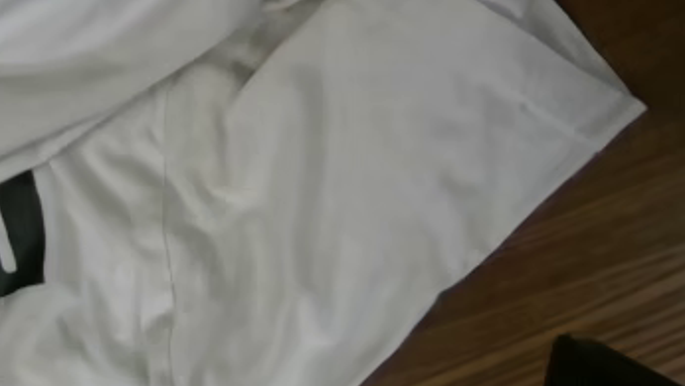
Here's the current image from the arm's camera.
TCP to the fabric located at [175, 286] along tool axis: 147 mm.
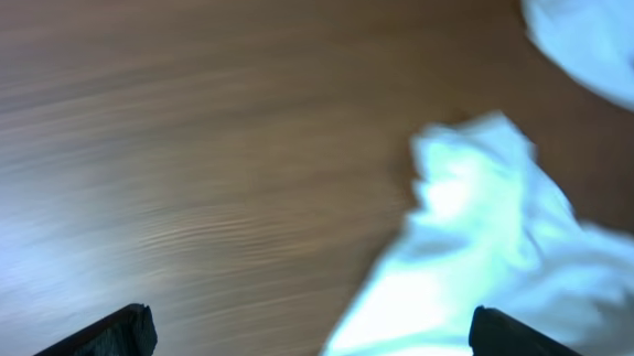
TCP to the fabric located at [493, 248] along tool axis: 146 mm.
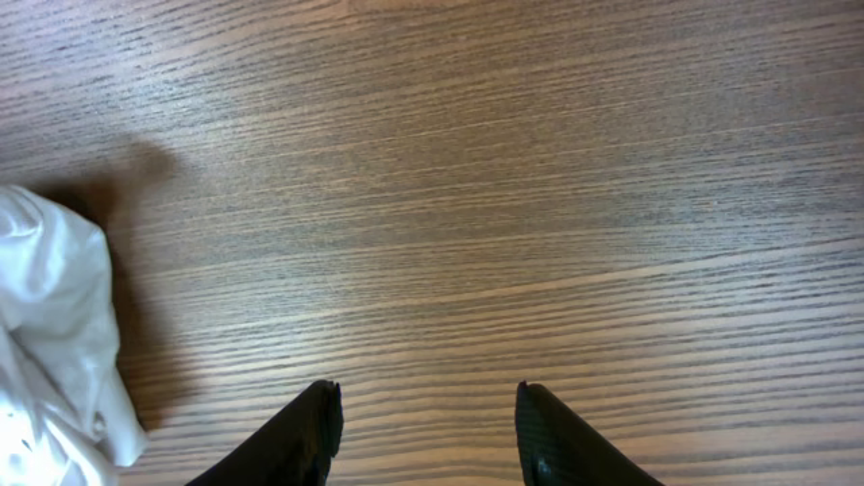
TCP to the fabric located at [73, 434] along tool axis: 88 mm.
